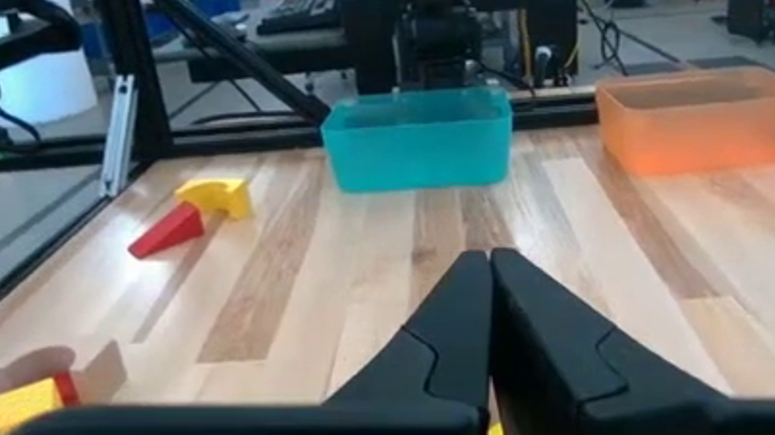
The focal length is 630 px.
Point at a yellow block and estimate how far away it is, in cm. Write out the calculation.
Position in the image: (215, 194)
Edges: (176, 199), (248, 199)
Apparent size = 248 - 176 = 72 px
Actual size ≈ 6.8 cm
Depth = focal length · actual size / apparent size = 630 · 6.8 / 72 = 59.5 cm
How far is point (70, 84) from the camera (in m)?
4.16
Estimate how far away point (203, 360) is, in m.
0.39
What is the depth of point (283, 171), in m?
0.70
